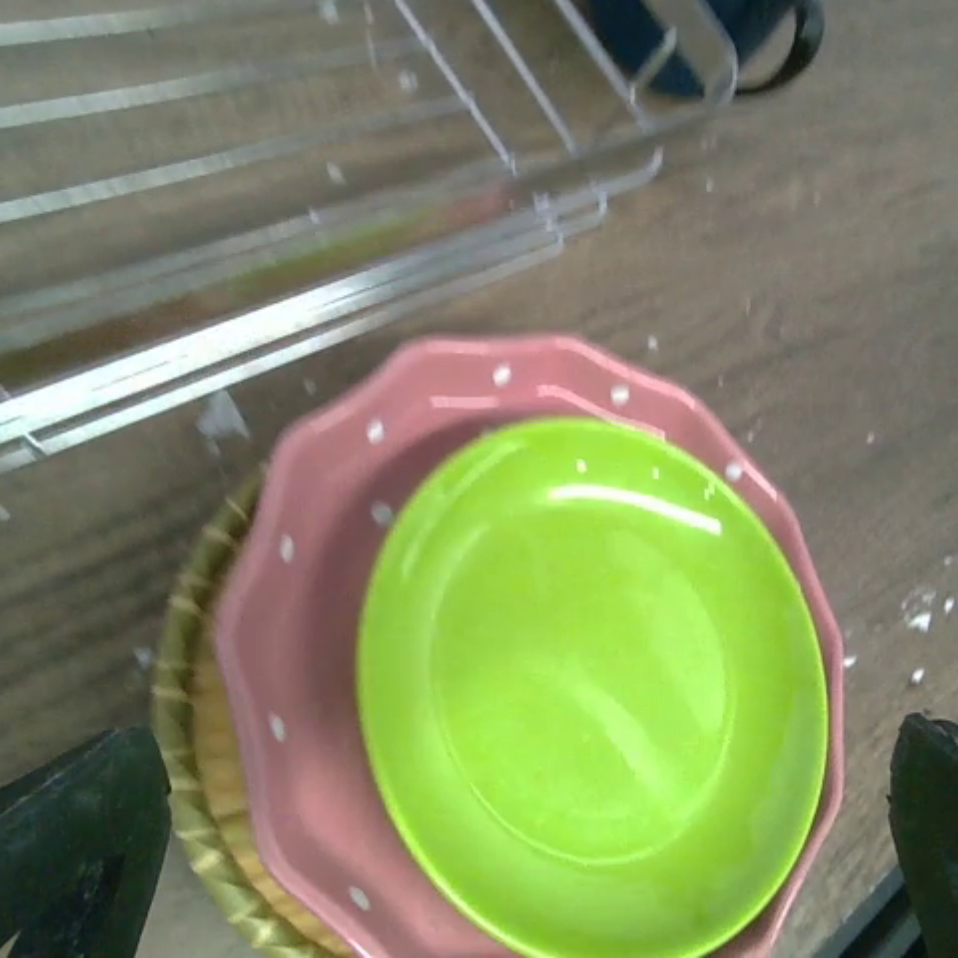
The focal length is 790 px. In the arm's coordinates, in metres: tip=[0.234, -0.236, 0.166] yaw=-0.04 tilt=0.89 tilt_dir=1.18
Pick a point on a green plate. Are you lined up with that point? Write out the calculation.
Green plate: pixel (591, 679)
Where the gripper would land if lowered straight down: (351, 787)
Gap right in the picture: about 0.067 m
Gap up in the picture: about 0.029 m
Picture right, in the arm's axes = (cos(yaw), sin(yaw)) = (cos(-0.04), sin(-0.04)) = (0.999, -0.040)
Picture up, in the arm's axes = (-sin(yaw), cos(yaw)) = (0.040, 0.999)
Move = gap right * picture right + gap up * picture up = 0.067 * (0.999, -0.040) + 0.029 * (0.040, 0.999) = (0.068, 0.026) m
Goal = tip + move = (0.234, -0.236) + (0.068, 0.026) = (0.302, -0.210) m
Length of the move = sqrt(0.068^2 + 0.026^2) = 0.073 m
Lined up (within 0.02 m)? 0.073 >= 0.02, so no
